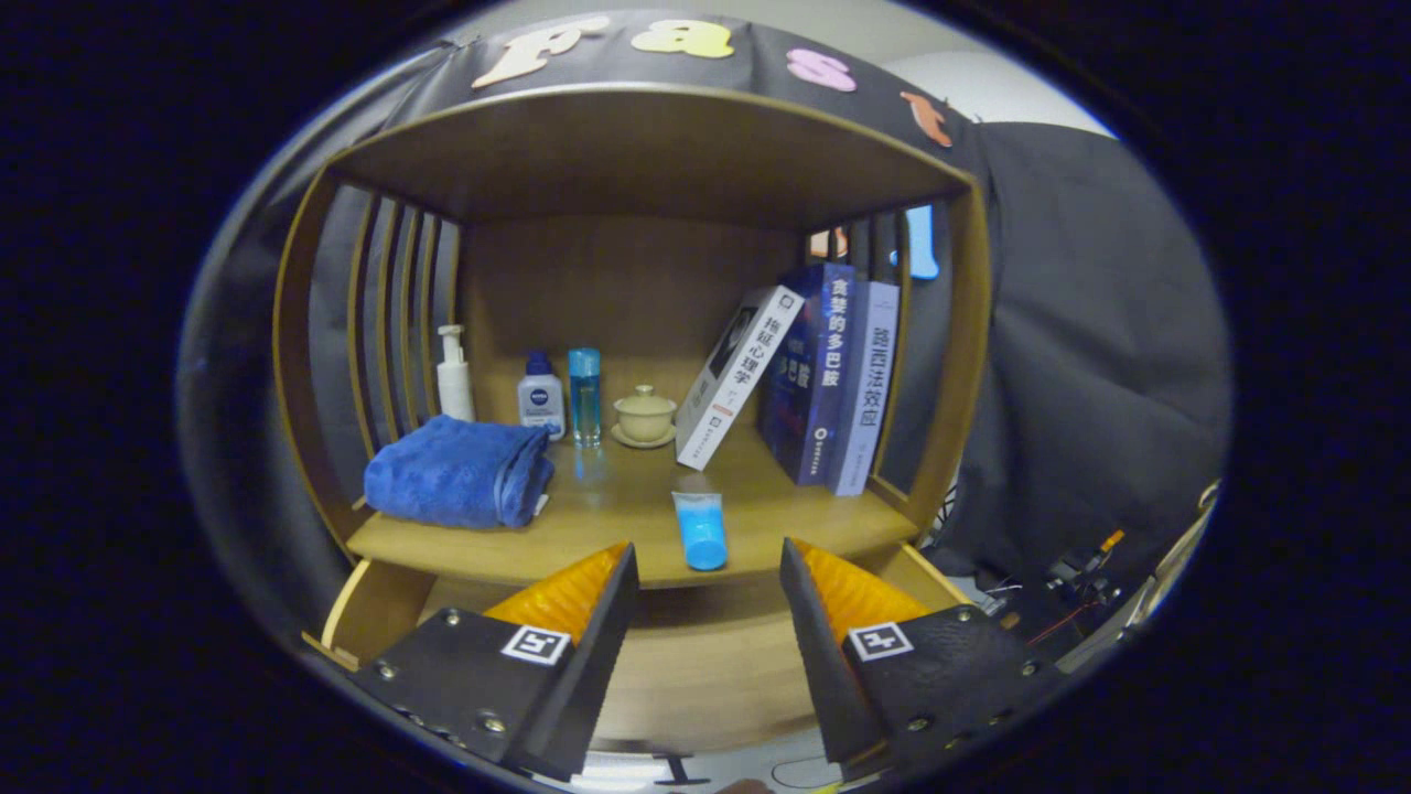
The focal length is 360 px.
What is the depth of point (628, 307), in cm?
48.8
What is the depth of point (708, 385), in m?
0.439
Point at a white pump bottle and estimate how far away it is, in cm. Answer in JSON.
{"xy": [452, 374], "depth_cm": 36.9}
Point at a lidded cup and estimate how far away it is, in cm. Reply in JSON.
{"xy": [645, 417], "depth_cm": 44.0}
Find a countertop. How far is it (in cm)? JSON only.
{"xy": [615, 507], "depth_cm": 31.8}
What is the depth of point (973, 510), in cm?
87.8
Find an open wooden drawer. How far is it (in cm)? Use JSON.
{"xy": [706, 673], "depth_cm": 22.2}
